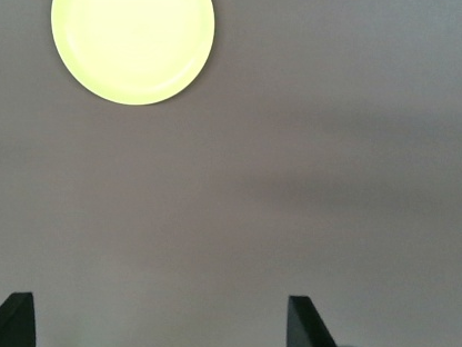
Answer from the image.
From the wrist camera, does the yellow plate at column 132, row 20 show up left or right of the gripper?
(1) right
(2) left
(2) left
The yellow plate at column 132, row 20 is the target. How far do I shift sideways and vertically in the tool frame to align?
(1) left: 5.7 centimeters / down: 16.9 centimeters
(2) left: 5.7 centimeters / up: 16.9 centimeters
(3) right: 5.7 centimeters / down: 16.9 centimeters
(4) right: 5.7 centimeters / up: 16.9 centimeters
(2) left: 5.7 centimeters / up: 16.9 centimeters
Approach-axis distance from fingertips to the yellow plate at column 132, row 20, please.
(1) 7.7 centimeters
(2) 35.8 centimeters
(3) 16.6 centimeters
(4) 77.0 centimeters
(2) 35.8 centimeters
